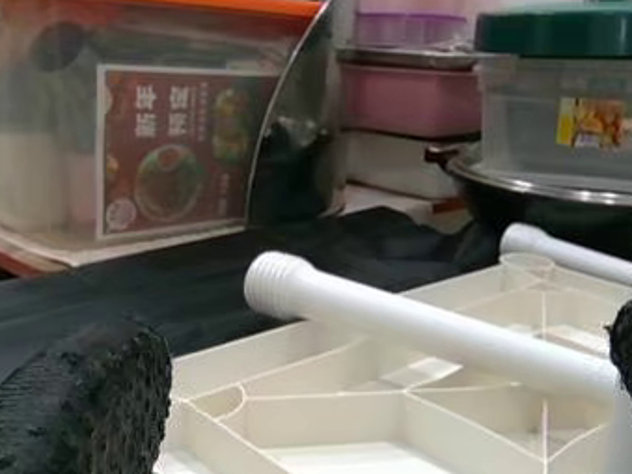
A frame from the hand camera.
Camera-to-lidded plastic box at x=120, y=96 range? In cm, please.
79.1 cm
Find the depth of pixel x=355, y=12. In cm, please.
102.4 cm
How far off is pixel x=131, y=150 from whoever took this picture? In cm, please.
81.4 cm
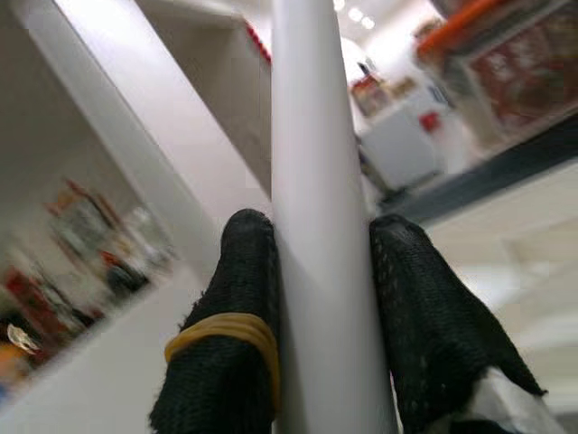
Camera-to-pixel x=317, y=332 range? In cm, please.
7.3 cm
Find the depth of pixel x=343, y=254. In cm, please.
8.0 cm
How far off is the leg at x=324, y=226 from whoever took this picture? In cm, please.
8.2 cm
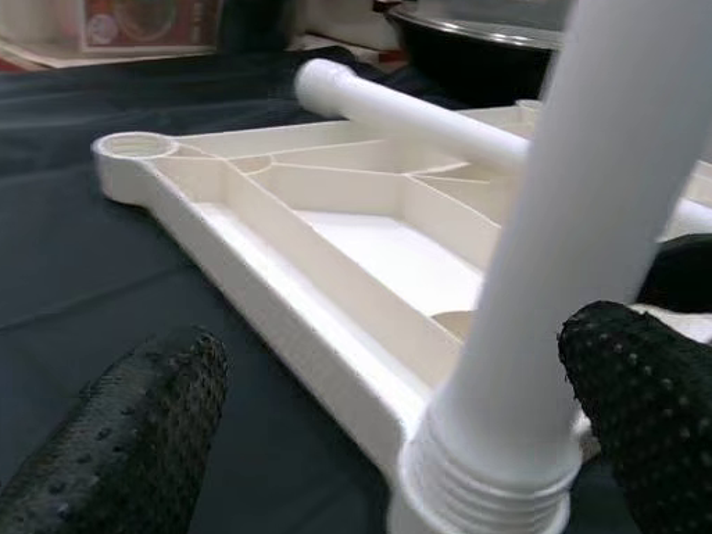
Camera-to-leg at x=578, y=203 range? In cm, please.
12.1 cm
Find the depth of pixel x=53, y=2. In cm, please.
70.2 cm
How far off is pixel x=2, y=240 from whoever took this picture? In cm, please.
32.4 cm
